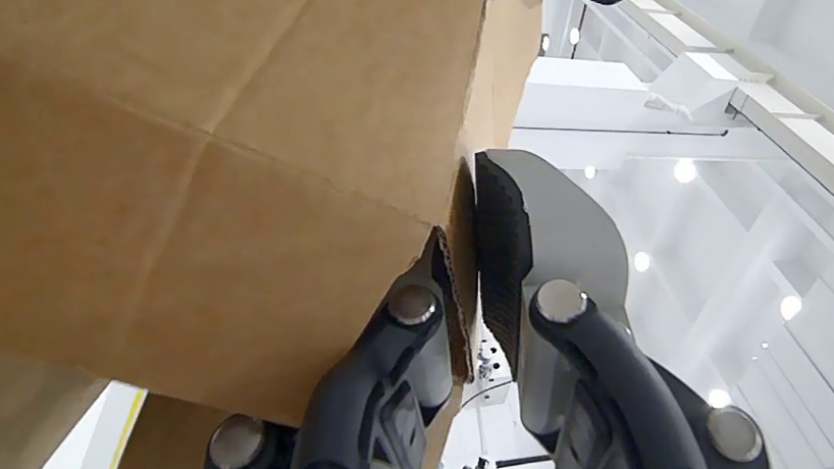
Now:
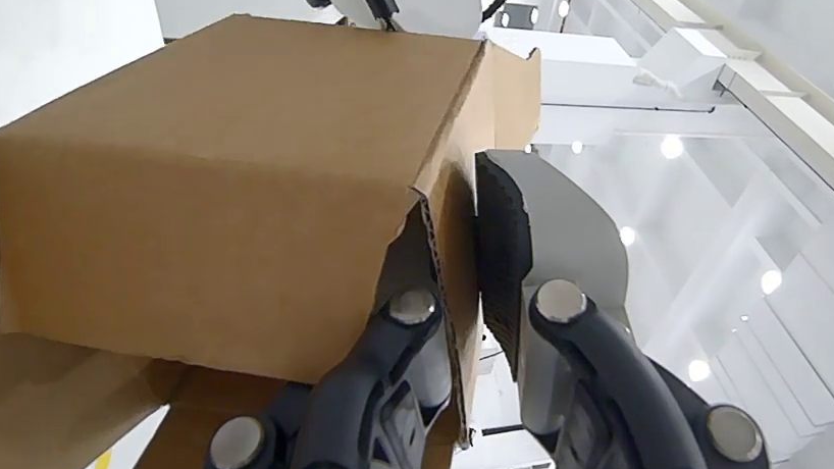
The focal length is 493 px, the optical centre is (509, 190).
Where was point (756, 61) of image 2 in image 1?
[768, 84]
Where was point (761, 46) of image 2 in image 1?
[772, 69]
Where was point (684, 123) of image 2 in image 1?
[697, 147]
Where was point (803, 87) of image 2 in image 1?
[817, 108]
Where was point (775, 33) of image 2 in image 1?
[786, 55]
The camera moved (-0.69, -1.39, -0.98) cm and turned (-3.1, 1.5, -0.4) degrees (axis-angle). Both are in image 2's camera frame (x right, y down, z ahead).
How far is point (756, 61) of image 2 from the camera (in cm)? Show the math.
Match in image 1: (768, 84)
Lens distortion: too large to triangulate
Depth by eye: about 484.5 cm
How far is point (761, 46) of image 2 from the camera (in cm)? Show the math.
Match in image 1: (772, 69)
Lens distortion: too large to triangulate
Depth by eye: about 488.3 cm
